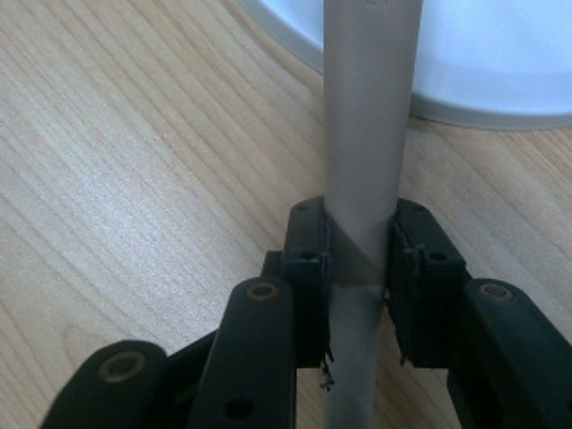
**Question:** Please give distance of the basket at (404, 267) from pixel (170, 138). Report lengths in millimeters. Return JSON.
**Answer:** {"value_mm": null}

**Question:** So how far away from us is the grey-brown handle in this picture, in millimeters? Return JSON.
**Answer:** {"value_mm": 75}

